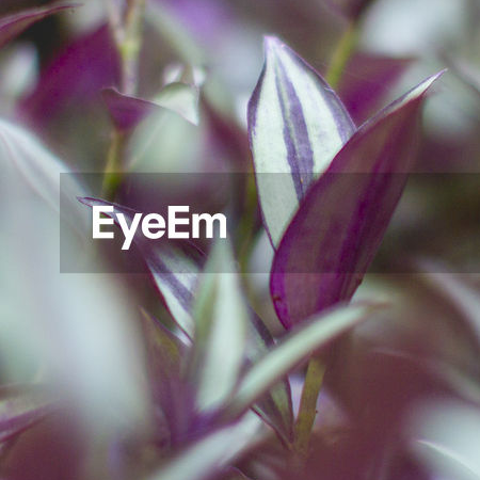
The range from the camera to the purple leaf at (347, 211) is 0.194 m.
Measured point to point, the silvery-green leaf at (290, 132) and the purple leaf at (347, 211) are 0.020 m apart.
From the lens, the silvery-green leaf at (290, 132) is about 0.206 m away.
